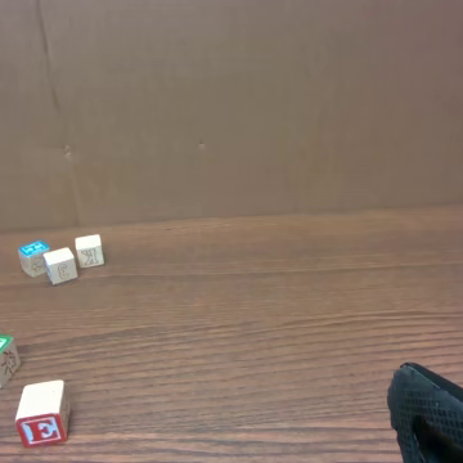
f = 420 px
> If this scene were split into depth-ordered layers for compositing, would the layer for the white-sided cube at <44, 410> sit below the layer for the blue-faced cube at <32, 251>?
no
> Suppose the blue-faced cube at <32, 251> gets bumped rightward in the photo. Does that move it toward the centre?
yes
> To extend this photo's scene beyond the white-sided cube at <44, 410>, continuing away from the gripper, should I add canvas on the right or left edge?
left
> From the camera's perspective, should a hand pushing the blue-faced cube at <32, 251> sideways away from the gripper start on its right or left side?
right
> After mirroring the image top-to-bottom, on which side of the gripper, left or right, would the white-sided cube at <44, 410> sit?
left
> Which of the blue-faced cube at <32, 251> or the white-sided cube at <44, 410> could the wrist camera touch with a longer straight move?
the blue-faced cube
